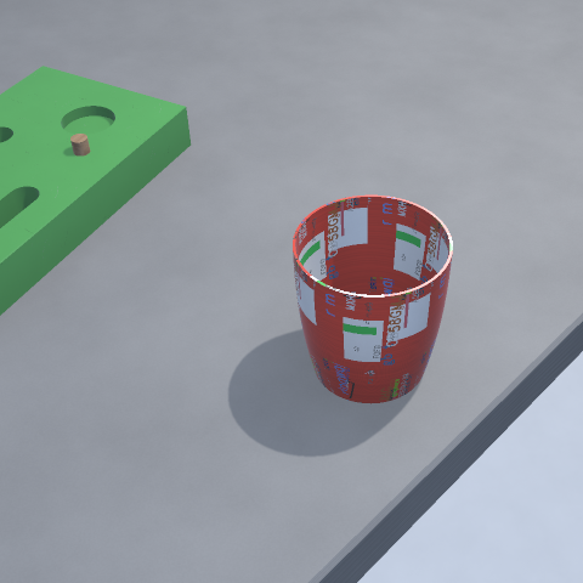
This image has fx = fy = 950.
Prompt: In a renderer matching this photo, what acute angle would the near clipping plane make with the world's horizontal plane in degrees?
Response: 48

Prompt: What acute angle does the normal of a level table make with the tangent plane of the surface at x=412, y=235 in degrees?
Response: 2

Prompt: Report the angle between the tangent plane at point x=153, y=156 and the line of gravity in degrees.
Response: 0

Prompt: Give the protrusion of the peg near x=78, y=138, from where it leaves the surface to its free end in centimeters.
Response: 0.8

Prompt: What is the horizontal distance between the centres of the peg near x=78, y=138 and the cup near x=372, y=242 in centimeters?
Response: 18.8

